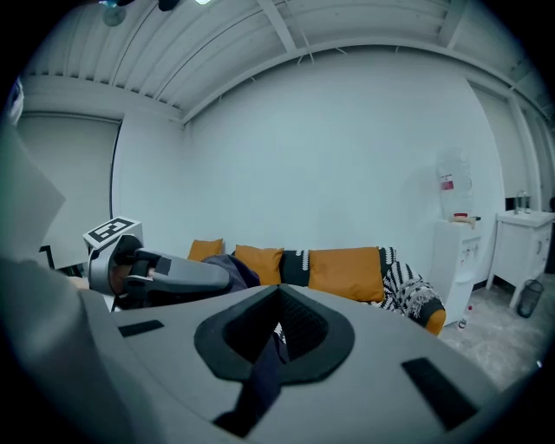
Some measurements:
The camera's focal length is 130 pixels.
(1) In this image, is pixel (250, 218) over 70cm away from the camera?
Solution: yes
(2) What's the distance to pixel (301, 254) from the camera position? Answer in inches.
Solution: 45.0in
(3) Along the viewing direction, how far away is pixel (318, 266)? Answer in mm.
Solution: 920mm
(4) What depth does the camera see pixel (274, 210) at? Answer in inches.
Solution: 49.8in
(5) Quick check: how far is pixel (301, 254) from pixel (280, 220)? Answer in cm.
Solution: 37.1cm
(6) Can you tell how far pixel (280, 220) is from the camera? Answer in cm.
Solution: 124.9cm
